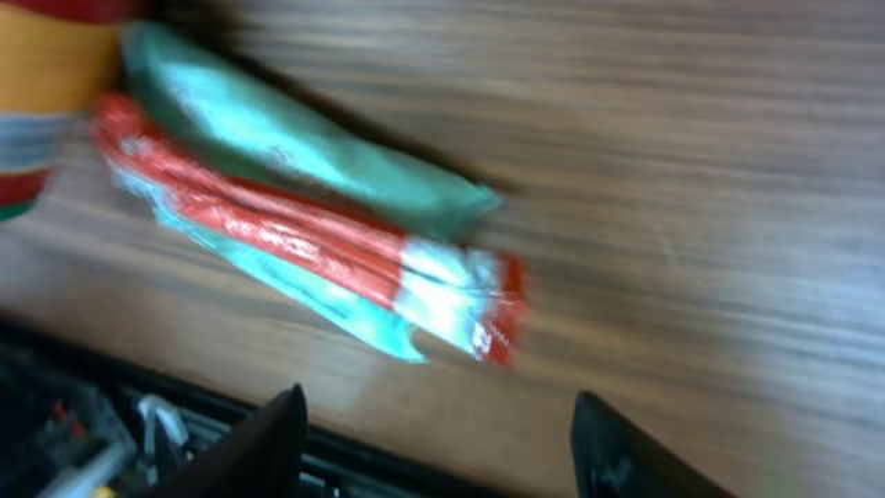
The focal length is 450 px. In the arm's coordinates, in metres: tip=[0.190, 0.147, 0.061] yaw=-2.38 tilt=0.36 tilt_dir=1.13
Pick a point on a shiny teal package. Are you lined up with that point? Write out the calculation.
Shiny teal package: at (250, 130)
Going straight down, the gripper lands at: (483, 305)
Offset right in the picture ≈ -0.083 m
Offset up in the picture ≈ 0.036 m
Picture right, in the arm's axes = (cos(yaw), sin(yaw)) = (cos(-2.38), sin(-2.38)) = (-0.724, -0.690)
Picture up, in the arm's axes = (-sin(yaw), cos(yaw)) = (0.690, -0.724)
Move = offset right × picture right + offset up × picture up = -0.083 × (-0.724, -0.690) + 0.036 × (0.690, -0.724) = (0.085, 0.031) m
Goal = tip + move = (0.190, 0.147) + (0.085, 0.031) = (0.275, 0.178) m
Length of the move = √(0.085² + 0.031²) = 0.090 m
Lined up (within 0.02 m)? 0.090 ≥ 0.02, so no
